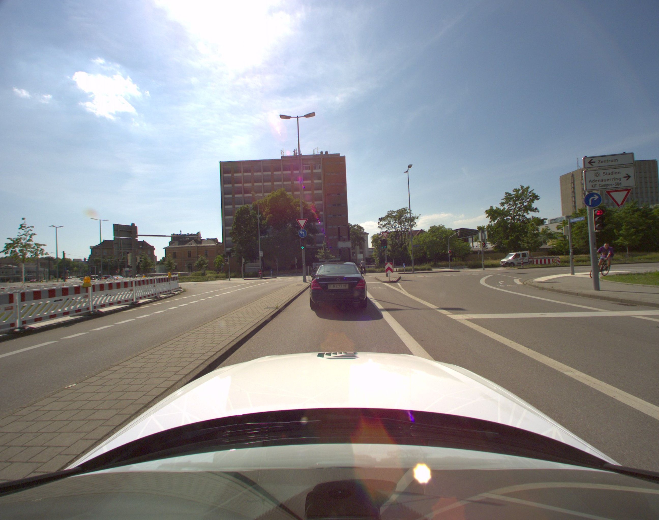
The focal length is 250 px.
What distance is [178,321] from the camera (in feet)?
22.8

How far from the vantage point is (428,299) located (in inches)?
371

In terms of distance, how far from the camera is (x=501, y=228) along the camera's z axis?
157 feet

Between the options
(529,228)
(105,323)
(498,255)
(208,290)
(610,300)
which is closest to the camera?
(105,323)

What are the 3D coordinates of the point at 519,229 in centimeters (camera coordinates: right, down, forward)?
(3435, -539, 4562)

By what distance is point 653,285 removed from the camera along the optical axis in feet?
31.3

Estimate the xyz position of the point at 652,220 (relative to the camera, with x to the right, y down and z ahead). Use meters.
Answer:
(68.25, -8.13, 52.85)

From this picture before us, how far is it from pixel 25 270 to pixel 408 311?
88.9 ft

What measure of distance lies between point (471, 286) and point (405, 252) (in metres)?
52.4

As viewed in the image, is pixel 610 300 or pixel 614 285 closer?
pixel 610 300

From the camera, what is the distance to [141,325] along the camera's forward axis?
22.4 ft

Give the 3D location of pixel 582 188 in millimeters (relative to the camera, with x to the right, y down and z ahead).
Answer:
(9721, -2725, 9632)

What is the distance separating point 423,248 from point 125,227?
45425mm

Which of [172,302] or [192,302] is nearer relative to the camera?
[192,302]

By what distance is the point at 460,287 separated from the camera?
42.5 feet

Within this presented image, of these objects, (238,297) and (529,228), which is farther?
(529,228)

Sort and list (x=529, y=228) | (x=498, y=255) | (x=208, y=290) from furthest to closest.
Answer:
(x=498, y=255) → (x=529, y=228) → (x=208, y=290)

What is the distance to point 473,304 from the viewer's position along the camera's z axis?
324 inches

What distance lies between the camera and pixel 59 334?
248 inches

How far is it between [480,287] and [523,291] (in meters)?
2.09

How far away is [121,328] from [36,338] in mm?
1789

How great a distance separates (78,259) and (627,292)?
89.0 m

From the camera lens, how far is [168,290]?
48.1 feet
